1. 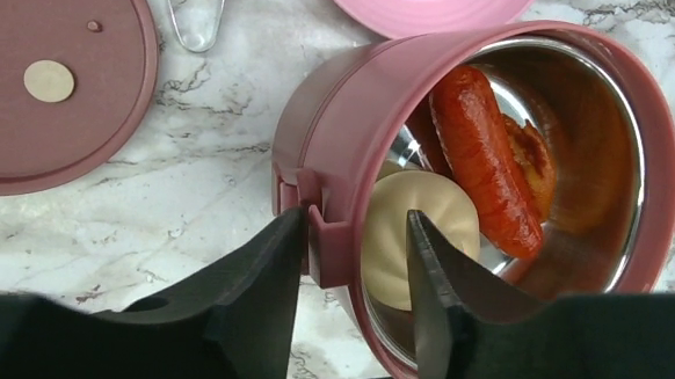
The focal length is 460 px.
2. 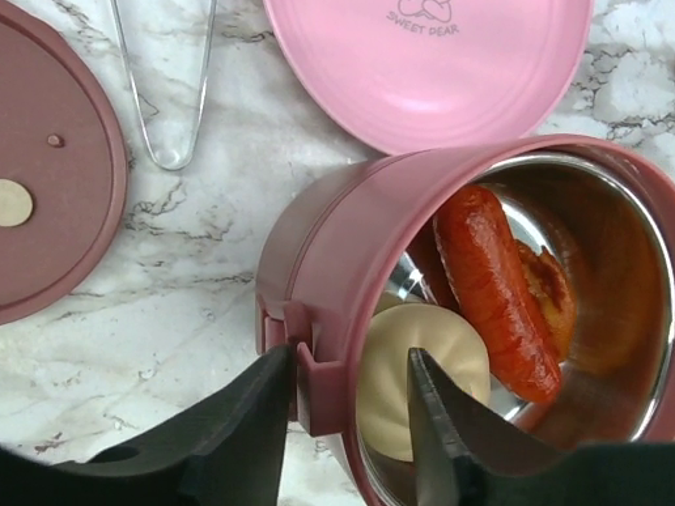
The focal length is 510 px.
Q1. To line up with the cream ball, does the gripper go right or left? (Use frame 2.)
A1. Right.

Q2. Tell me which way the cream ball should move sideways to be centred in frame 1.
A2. Left.

